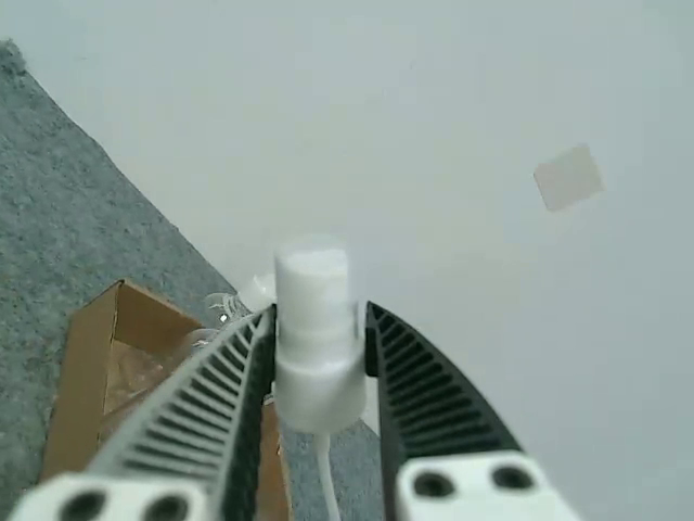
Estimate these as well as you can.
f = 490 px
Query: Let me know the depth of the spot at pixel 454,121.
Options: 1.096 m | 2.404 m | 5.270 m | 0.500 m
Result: 0.500 m
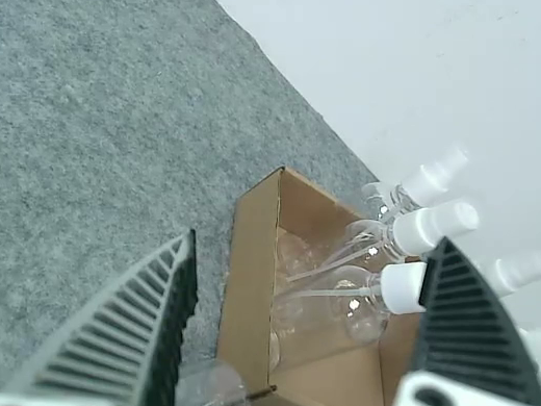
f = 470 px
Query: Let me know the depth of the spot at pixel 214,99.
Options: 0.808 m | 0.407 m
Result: 0.407 m
